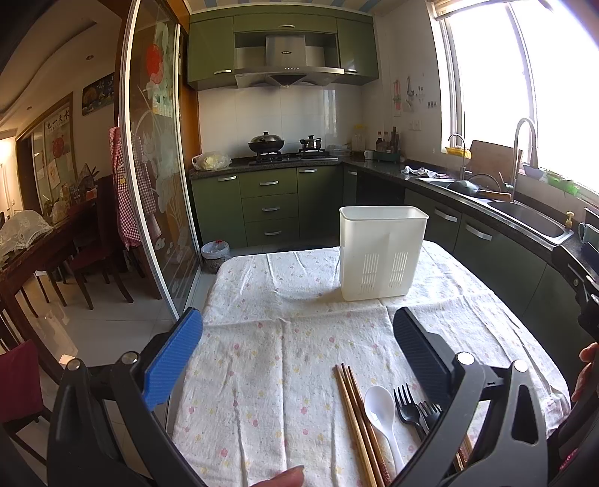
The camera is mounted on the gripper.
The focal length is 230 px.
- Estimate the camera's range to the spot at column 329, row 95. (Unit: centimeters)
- 206.6 centimeters
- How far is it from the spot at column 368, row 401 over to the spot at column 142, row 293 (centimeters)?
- 191.5 centimeters
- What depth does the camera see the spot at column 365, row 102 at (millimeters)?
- 2090 millimeters
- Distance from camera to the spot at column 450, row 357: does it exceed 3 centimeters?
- yes
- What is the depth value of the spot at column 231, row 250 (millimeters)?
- 2033 millimeters
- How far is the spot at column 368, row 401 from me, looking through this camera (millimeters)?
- 225 millimeters
